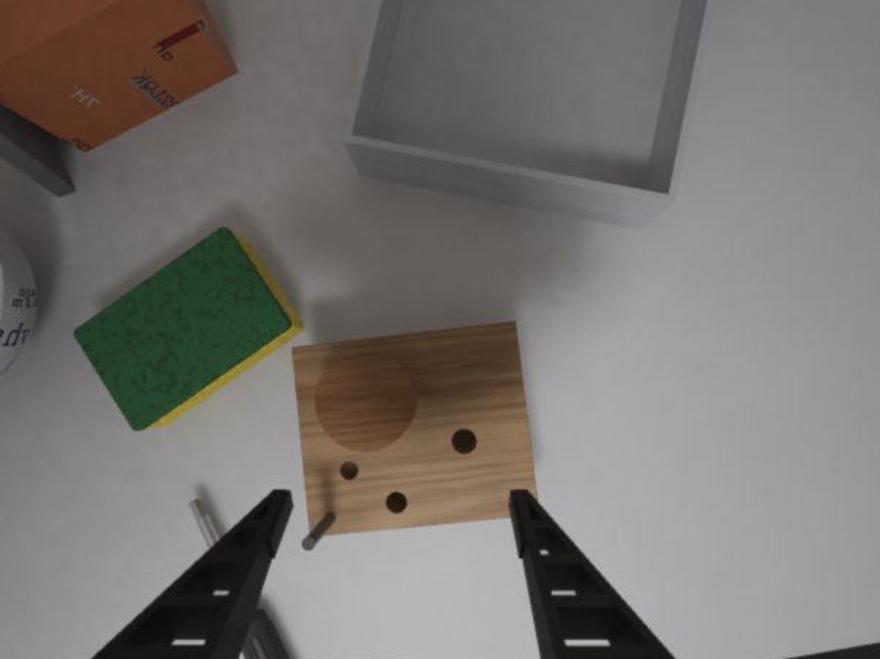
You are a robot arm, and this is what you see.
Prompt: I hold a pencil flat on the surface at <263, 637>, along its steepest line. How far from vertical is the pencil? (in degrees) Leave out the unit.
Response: 39

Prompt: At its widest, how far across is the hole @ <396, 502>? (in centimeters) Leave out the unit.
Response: 1

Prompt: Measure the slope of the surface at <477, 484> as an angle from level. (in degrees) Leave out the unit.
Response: 0

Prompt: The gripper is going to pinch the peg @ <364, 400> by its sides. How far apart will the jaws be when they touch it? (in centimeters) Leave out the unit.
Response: 5

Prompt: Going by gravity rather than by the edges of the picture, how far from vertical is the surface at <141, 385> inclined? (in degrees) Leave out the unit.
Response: 90

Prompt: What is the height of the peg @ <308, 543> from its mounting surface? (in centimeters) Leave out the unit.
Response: 3

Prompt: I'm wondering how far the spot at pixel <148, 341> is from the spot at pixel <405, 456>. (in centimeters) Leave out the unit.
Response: 15

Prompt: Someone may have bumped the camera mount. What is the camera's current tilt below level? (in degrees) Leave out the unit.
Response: 84

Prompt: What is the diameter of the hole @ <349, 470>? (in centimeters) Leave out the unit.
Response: 1

